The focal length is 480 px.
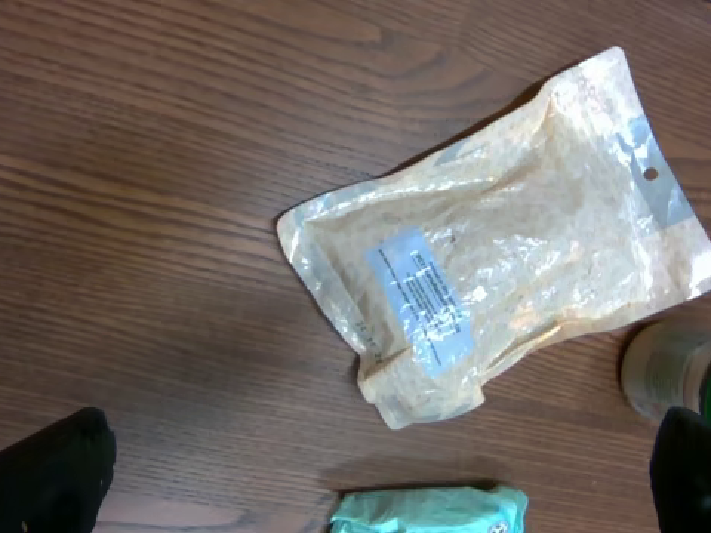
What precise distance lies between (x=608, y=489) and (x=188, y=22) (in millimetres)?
388

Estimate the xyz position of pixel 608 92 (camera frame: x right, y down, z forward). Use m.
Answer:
(0.150, -0.103, 0.285)

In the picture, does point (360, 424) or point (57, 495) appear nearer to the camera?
point (57, 495)

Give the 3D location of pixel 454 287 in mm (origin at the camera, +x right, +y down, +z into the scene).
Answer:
(53, 12, 258)

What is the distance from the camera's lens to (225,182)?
0.847 feet

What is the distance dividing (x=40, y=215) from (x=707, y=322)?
0.42 m

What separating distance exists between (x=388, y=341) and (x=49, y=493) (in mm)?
192

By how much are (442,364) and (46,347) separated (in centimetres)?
20.5

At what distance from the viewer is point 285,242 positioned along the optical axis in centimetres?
26.1

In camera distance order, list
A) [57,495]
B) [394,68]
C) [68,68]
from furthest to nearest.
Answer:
[394,68], [68,68], [57,495]

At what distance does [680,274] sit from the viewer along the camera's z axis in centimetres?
28.6

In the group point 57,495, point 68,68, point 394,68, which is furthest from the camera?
point 394,68

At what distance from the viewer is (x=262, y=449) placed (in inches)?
10.65

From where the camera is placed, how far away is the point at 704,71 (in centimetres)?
32.5

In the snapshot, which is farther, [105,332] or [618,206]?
[618,206]

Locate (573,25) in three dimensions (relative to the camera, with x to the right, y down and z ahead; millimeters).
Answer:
(137, -151, 300)

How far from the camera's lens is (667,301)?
289 millimetres

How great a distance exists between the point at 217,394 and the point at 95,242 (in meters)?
0.10

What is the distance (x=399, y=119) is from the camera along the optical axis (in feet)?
0.91

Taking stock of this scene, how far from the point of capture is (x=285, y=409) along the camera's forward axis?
27.2cm

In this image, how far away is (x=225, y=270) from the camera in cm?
26.1

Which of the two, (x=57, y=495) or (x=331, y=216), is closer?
(x=57, y=495)

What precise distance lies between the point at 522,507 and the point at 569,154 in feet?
0.70
